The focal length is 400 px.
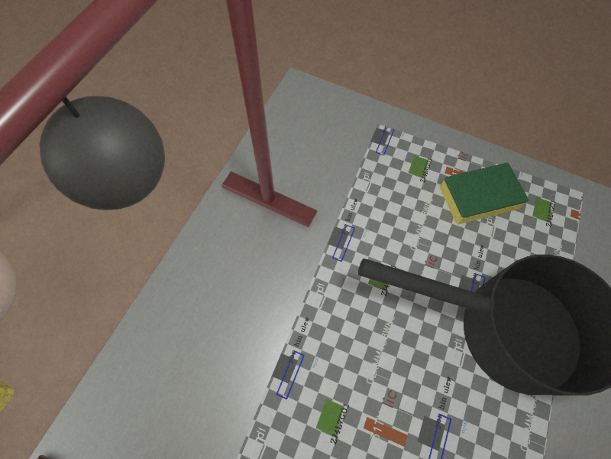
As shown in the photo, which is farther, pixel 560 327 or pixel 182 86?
pixel 182 86

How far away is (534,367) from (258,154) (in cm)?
47.4

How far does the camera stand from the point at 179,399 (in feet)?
1.742

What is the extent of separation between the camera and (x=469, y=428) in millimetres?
521

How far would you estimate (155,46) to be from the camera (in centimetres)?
177.7

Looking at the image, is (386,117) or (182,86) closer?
(386,117)

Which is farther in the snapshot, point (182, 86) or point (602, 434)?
point (182, 86)

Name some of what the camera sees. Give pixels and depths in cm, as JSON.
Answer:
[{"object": "sponge", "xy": [483, 193], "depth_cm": 62.7}, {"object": "ball", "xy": [102, 153], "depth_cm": 22.9}, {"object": "pot", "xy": [531, 323], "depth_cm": 57.3}]

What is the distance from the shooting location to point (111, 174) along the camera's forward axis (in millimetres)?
234

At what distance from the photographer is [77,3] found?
1880 mm

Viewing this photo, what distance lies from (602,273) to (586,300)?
10.4 centimetres

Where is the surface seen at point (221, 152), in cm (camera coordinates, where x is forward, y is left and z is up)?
(155.6, 32.7, 30.0)

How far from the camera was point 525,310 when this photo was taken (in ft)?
1.903

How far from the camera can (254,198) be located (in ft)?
2.100

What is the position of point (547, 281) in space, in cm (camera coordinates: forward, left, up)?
(57.6, -35.1, -7.6)

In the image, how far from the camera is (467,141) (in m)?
0.704

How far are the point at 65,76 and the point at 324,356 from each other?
460 millimetres

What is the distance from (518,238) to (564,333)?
152mm
